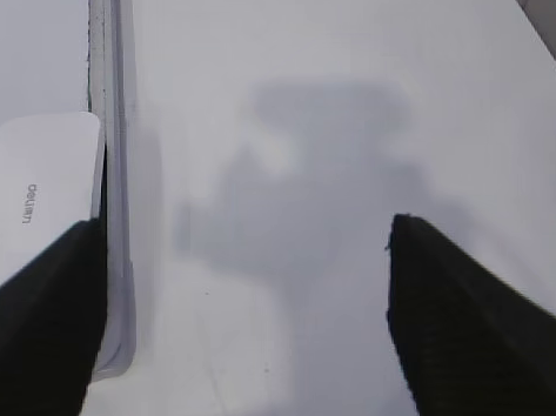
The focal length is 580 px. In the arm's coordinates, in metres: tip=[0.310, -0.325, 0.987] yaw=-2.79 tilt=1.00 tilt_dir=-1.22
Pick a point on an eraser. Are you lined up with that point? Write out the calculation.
Eraser: pixel (31, 201)
Going straight down, the gripper lands at: (237, 401)
Error right in the image ~ -0.106 m
Error up in the image ~ 0.090 m
Image right, in the arm's axes = (cos(yaw), sin(yaw)) = (cos(-2.79), sin(-2.79)) = (-0.939, -0.344)
Image up, in the arm's axes = (-sin(yaw), cos(yaw)) = (0.344, -0.939)
Move = error right * image right + error up * image up = -0.106 * (-0.939, -0.344) + 0.090 * (0.344, -0.939) = (0.130, -0.048) m
New position = tip + move = (0.310, -0.325) + (0.130, -0.048) = (0.440, -0.373) m
Length of the move = sqrt(0.130**2 + (-0.048)**2) = 0.139 m
Lined up (within 0.02 m)? 0.139 >= 0.02, so no
